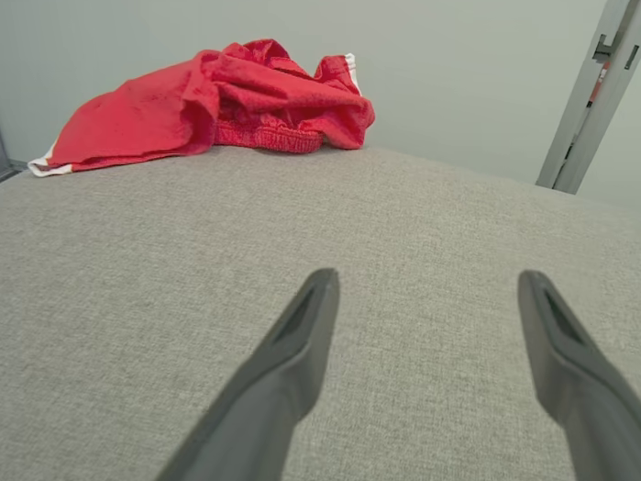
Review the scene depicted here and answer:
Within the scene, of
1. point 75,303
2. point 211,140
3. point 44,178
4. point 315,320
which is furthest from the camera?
point 211,140

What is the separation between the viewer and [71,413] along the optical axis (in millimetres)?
200

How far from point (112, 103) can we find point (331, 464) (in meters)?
0.375

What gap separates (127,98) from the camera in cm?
43.1

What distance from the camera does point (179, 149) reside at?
0.398 meters

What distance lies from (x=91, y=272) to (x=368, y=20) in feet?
1.818

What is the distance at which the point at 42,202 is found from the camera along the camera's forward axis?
1.084 feet

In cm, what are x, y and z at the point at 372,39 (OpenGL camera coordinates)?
(8.0, 30.0, -67.2)

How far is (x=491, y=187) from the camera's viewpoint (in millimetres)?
405

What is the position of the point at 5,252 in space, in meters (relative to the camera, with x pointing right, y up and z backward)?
(-0.172, -0.007, -0.282)

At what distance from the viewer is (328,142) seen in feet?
1.436

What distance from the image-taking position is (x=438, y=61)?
66.1 cm

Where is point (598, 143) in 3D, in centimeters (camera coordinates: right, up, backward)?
(44.9, 16.1, -65.5)

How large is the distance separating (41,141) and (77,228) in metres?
0.725

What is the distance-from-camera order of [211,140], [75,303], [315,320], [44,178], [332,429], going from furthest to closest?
[211,140], [44,178], [75,303], [332,429], [315,320]

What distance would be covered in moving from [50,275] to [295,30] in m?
0.555

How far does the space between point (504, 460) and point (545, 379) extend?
133mm

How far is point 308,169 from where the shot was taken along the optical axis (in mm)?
390

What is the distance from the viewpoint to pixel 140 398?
20.5 cm

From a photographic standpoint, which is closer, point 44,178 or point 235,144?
point 44,178

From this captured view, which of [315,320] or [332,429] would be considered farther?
[332,429]

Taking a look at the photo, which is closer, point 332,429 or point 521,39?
point 332,429

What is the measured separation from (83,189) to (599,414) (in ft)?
1.164
